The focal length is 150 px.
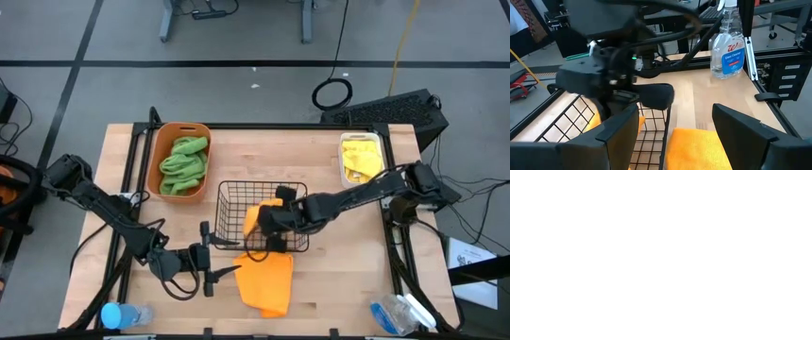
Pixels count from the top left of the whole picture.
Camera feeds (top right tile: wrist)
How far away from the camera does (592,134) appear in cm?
6.5

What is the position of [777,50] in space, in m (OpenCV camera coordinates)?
(0.454, -0.142, 0.597)

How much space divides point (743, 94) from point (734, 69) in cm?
11.0

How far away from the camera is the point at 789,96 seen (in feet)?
2.01

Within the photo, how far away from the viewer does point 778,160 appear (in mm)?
53

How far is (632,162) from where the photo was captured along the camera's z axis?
325mm

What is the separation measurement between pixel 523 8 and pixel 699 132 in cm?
584.9

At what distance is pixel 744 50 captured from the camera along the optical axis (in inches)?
20.21

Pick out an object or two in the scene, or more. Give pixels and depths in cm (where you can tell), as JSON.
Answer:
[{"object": "clear spray bottle", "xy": [732, 45]}, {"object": "bench", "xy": [708, 101], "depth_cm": 44.8}]

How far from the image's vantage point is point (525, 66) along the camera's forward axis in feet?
3.69

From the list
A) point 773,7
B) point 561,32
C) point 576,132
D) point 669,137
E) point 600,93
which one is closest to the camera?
point 600,93

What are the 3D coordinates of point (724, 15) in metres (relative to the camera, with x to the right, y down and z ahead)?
(0.187, -0.211, 0.452)

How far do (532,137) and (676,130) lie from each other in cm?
43.6

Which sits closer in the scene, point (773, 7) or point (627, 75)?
point (627, 75)

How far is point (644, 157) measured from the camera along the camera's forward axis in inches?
12.99

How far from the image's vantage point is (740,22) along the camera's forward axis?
46.5 cm

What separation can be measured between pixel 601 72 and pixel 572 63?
0.166ft

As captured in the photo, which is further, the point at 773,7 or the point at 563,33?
the point at 563,33
